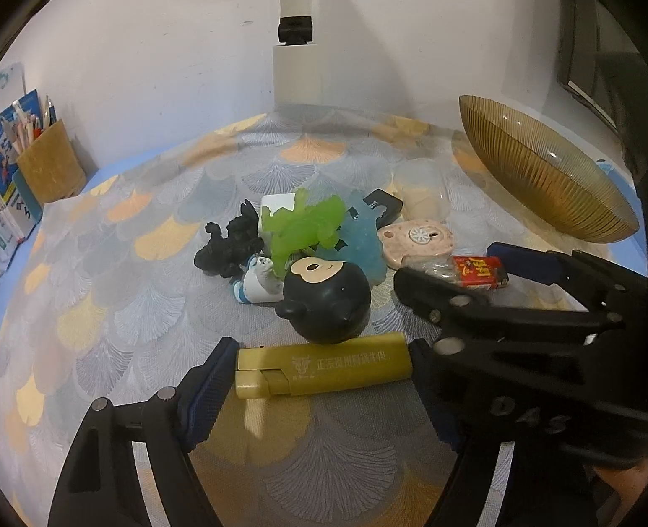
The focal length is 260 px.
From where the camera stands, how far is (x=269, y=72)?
9.18 inches

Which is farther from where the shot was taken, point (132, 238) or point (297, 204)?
point (132, 238)

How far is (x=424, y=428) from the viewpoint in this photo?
0.089 m

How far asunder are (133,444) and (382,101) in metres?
0.396

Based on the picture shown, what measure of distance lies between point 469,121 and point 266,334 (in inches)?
9.90

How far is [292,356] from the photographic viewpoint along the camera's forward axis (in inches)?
3.98

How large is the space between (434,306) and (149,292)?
6.05 inches

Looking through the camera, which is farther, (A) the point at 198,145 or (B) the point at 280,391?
(A) the point at 198,145

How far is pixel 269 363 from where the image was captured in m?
0.099

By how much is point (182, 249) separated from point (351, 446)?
14.8 centimetres

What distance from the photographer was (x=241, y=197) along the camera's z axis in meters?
0.169

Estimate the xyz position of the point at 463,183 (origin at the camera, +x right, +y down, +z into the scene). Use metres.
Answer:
(0.126, -0.073, 0.202)

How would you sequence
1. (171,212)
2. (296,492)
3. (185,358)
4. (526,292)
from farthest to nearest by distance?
(171,212)
(526,292)
(185,358)
(296,492)

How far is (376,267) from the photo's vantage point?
0.131 metres

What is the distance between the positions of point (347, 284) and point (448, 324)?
0.131ft

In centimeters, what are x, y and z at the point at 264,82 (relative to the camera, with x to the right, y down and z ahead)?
(-6.9, -21.3, 24.2)

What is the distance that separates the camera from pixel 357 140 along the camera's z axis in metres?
0.211

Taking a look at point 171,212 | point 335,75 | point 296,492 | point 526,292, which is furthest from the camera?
point 335,75

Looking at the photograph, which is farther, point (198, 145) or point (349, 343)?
point (198, 145)

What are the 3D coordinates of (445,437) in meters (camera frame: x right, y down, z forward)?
(0.039, 0.055, 0.061)

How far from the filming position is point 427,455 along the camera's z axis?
3.17 inches

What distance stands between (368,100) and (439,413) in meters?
0.332

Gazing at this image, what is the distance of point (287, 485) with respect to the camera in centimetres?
7.4
